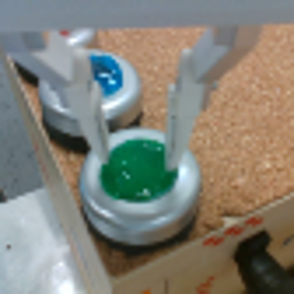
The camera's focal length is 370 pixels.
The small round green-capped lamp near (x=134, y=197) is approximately 6.1 centimetres in width.
